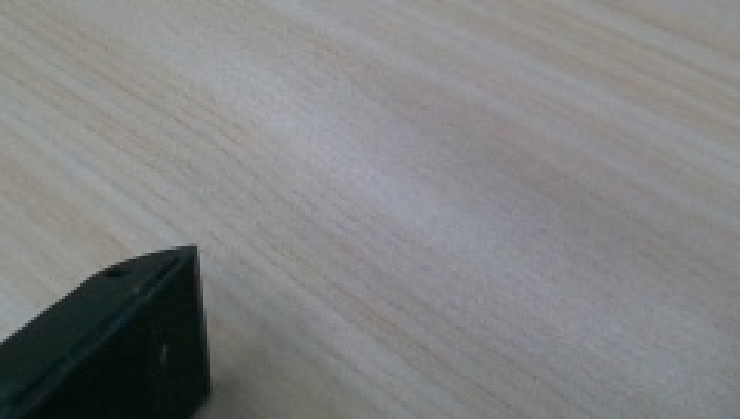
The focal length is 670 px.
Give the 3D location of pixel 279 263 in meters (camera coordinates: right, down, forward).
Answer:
(-0.014, 0.009, 0.110)

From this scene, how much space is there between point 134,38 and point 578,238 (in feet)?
0.305

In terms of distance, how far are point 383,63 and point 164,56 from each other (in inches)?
1.65

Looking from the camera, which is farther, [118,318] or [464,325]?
[464,325]

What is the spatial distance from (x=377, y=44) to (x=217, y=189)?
0.135ft

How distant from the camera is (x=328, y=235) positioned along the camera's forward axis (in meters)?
0.112

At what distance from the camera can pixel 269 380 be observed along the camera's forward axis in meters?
0.101

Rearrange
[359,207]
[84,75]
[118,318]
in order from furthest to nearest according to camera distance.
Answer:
1. [84,75]
2. [359,207]
3. [118,318]

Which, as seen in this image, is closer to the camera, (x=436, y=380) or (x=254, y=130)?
(x=436, y=380)

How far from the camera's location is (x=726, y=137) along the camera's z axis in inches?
4.42

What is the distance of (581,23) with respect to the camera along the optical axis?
0.128 metres

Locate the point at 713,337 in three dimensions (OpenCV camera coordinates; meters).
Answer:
(0.052, 0.019, 0.096)

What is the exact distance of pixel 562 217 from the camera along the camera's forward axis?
10.9cm

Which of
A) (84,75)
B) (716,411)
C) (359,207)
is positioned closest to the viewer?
(716,411)

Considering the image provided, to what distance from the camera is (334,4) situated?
5.36 inches

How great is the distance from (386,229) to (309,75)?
3.6 centimetres

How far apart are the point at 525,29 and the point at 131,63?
7.6 cm

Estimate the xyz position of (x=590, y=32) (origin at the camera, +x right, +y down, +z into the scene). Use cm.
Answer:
(4.3, -3.4, 12.6)

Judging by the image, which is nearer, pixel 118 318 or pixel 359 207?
pixel 118 318

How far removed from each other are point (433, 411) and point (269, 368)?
0.025 m

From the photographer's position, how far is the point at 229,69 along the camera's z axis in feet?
0.430

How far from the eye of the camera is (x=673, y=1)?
128 millimetres

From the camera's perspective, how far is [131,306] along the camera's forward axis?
0.231ft
